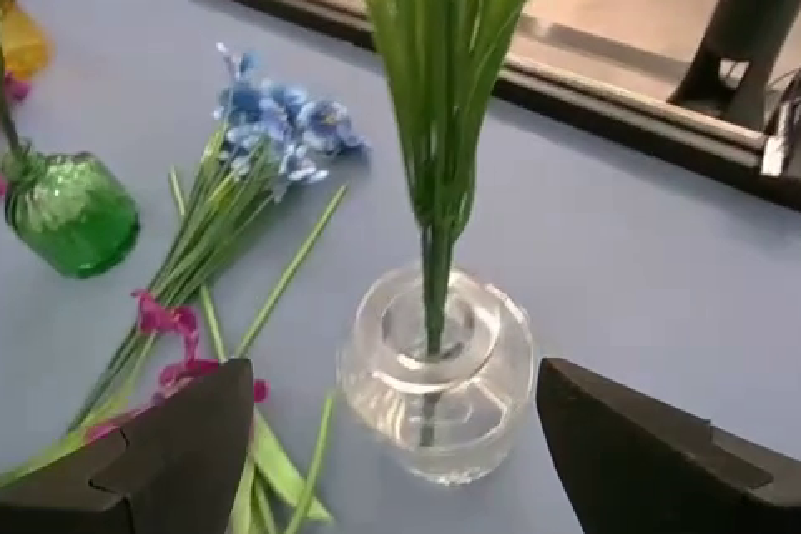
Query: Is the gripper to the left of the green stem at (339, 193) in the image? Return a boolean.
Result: False
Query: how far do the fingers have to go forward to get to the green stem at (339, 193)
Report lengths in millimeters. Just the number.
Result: 235
